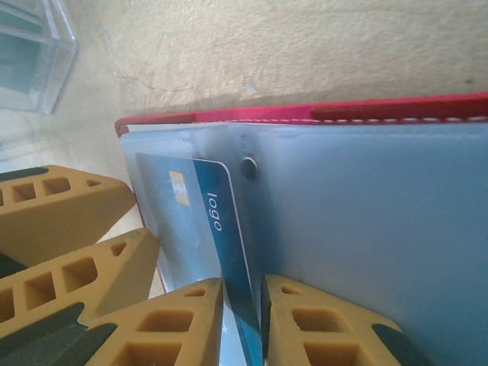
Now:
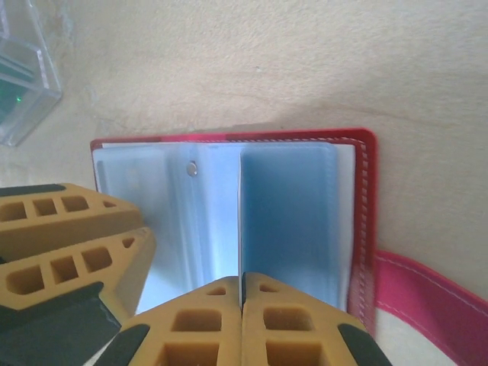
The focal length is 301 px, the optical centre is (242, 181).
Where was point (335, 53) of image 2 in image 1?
out of view
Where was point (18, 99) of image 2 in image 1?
[35, 57]
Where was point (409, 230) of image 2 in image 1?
out of view
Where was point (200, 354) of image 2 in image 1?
on the gripper
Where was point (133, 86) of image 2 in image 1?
[155, 20]
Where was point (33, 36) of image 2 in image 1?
out of view
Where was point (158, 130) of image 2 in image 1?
[198, 92]
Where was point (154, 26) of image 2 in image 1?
out of view
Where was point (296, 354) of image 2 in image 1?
on the gripper
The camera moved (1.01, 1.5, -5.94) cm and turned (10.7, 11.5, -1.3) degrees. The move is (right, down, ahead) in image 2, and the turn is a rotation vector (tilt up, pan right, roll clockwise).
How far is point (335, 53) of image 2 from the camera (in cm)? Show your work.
In image 1: out of view, so can't triangulate
Depth by eye ≈ 9.8 cm
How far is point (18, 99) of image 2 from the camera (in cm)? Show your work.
In image 1: (35, 57)
Lens distortion: small
With the camera's turn undone = (35, 57) rotated by (-10.7, -11.5, 1.3) degrees = (-48, 98)
Parallax in x = -48 - 18 = -66 px
Pixels from centre = -48 - 242 = -290 px
Depth = (focal length · move right - pixels from centre · move ahead) / parallax = (301 · 1.01 - (-290) · (-5.94)) / (-66) = (304.01 - 1722.6) / (-66) = -1418.59 / (-66) = 21.5 cm
